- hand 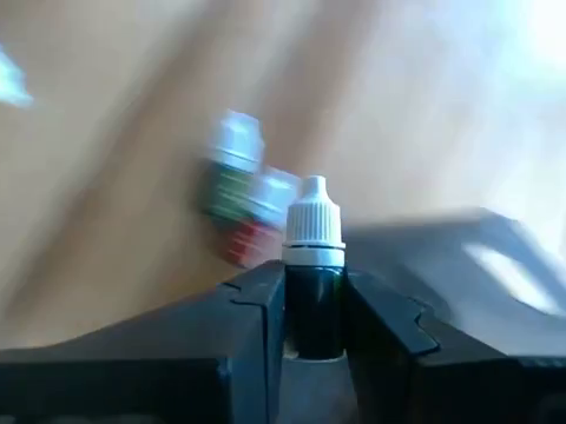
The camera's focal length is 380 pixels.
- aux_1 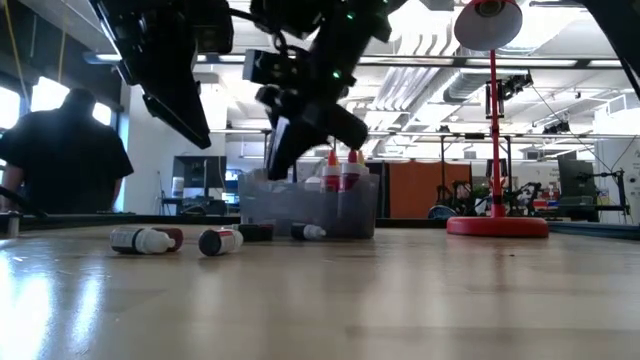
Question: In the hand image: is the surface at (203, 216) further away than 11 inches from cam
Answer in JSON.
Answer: {"value": false}

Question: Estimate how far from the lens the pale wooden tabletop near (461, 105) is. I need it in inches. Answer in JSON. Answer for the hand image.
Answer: {"value_in": 9.3}

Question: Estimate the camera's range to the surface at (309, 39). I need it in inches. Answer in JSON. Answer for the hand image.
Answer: {"value_in": 7.5}

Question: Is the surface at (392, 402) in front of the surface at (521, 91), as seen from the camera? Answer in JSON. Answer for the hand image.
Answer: {"value": true}

